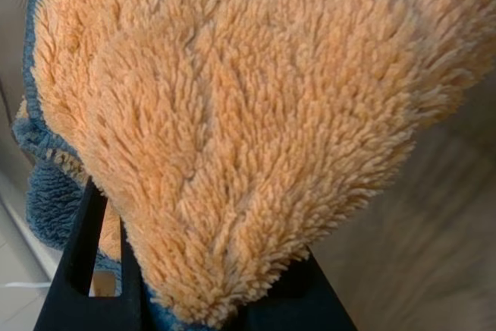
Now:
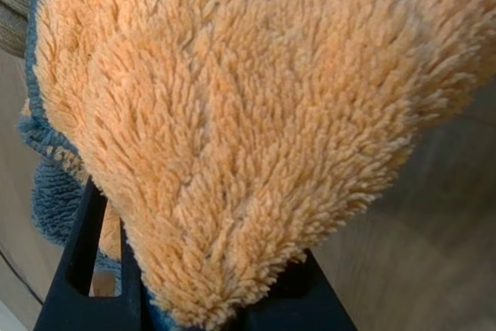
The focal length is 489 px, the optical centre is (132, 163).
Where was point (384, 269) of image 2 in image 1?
[386, 239]
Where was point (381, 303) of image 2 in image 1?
[382, 266]
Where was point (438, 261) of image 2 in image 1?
[430, 238]
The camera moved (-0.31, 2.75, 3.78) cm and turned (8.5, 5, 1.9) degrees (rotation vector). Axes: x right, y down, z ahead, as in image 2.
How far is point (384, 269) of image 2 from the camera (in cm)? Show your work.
Same point in image 1: (386, 239)
Lens distortion: small
With the camera's turn undone = (386, 239) rotated by (-8.5, -5, -1.9) degrees = (345, 303)
Parallax in x = 345 - 384 = -39 px
Pixels from centre = 345 - 132 = 213 px
Depth = (focal length * move right - pixels from centre * move ahead) / parallax = (489 * (-0.31) - 213 * 3.78) / (-39) = (-151.59 - 805.14) / (-39) = -956.73 / (-39) = 24.5 cm
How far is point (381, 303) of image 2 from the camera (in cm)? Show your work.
Same point in image 1: (382, 266)
Lens distortion: small
With the camera's turn undone = (382, 266) rotated by (-8.5, -5, -1.9) degrees = (344, 331)
Parallax in x = 344 - 381 = -37 px
Pixels from centre = 344 - 132 = 212 px
Depth = (focal length * move right - pixels from centre * move ahead) / parallax = (489 * (-0.31) - 212 * 3.78) / (-37) = (-151.59 - 801.36) / (-37) = -952.95 / (-37) = 25.8 cm
